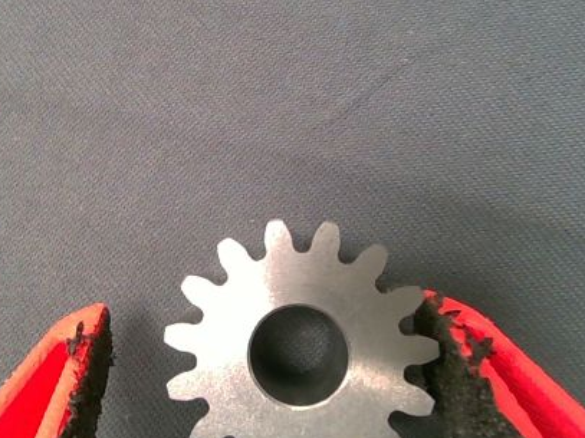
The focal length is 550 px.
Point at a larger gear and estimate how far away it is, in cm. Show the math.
Pixel: (302, 422)
Edge pixels: (197, 360), (427, 360)
Size in the image = 427 - 197 = 230 px
Real size: about 3.5 cm
Distance from the camera = focal length * real size / size in the image = 550 * 3.5 / 230 = 8.4 cm
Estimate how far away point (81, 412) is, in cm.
7.2
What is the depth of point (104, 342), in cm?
8.4
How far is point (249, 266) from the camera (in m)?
0.089
